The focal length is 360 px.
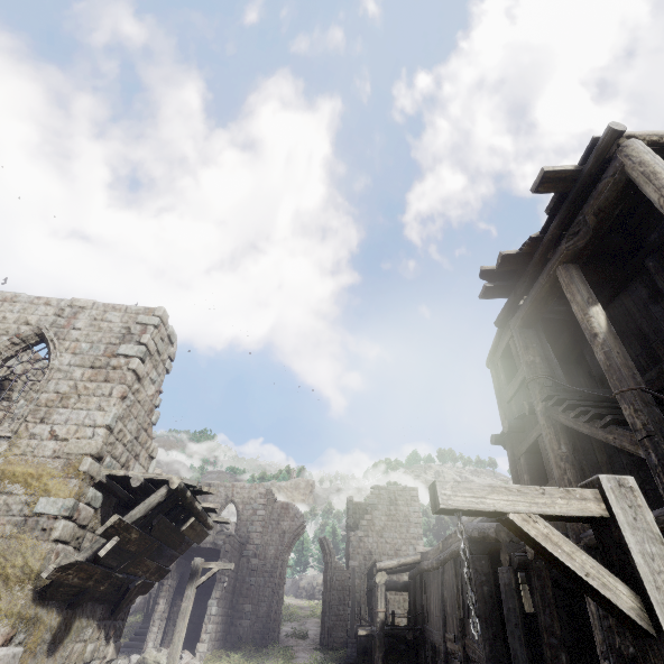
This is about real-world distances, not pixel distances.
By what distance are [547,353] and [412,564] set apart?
55.7ft

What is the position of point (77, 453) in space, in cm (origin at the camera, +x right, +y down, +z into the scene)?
(-601, 289, 870)

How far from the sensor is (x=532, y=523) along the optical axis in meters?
2.43

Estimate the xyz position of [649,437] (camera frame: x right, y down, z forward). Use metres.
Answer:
(4.48, 1.49, 4.91)

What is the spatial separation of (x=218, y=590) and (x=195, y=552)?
422 cm

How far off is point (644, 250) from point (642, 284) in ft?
2.44

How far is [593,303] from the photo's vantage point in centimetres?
652

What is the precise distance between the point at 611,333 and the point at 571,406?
1.63m

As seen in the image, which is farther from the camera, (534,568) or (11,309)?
(11,309)

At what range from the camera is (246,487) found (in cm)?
3124

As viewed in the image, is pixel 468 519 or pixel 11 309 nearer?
pixel 11 309

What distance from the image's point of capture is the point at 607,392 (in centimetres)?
789

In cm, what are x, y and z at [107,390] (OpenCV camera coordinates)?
(-600, 158, 978)

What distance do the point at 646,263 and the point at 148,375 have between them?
1332 centimetres

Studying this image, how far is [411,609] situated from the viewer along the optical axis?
2066cm

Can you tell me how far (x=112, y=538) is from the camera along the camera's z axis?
771 centimetres

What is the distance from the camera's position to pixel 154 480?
9260 mm

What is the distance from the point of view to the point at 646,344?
25.3 ft

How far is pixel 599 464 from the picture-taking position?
22.8 ft

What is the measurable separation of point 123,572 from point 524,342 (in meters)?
12.0

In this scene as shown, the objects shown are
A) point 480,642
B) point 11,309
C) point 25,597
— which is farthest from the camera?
point 11,309

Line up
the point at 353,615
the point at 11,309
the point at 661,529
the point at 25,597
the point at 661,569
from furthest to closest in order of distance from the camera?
the point at 353,615
the point at 11,309
the point at 25,597
the point at 661,529
the point at 661,569
